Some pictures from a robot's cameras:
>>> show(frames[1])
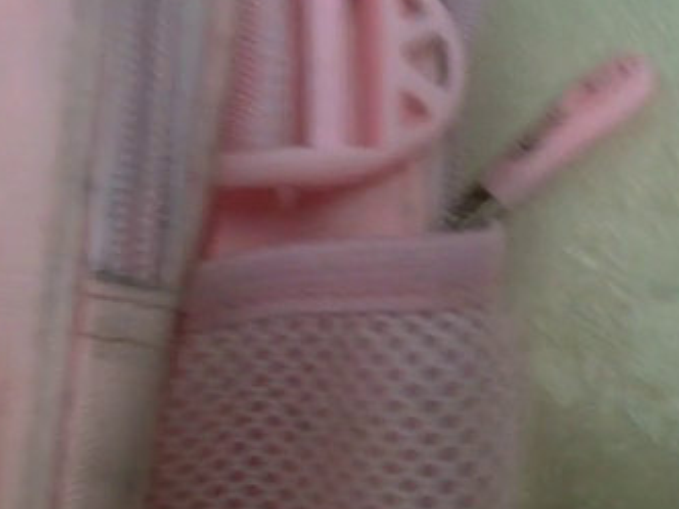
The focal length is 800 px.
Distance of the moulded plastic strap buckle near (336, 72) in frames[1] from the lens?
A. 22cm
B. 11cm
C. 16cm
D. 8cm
B
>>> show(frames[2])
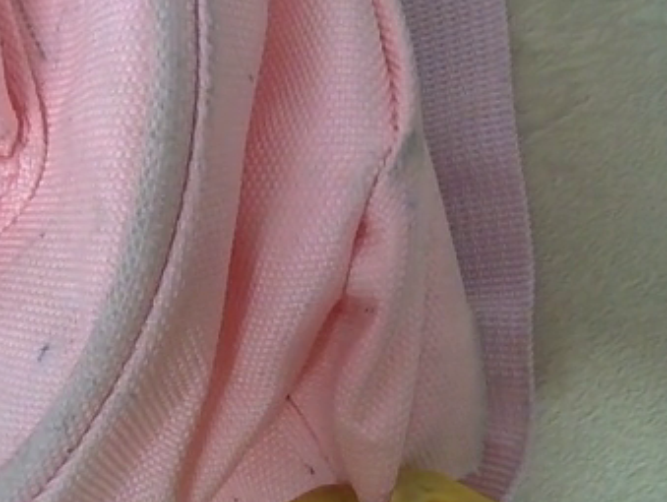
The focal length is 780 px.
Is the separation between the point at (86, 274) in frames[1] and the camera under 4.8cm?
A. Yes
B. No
B
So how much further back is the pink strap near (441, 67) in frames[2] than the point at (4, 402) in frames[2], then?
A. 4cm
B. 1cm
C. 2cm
A
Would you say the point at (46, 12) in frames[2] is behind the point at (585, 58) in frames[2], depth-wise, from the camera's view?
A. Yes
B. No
B
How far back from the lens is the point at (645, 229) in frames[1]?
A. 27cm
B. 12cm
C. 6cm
B
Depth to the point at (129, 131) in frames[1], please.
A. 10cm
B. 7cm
A
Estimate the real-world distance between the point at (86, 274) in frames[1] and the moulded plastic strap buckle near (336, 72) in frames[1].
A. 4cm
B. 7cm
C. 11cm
A
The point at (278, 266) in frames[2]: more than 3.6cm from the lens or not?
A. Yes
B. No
A
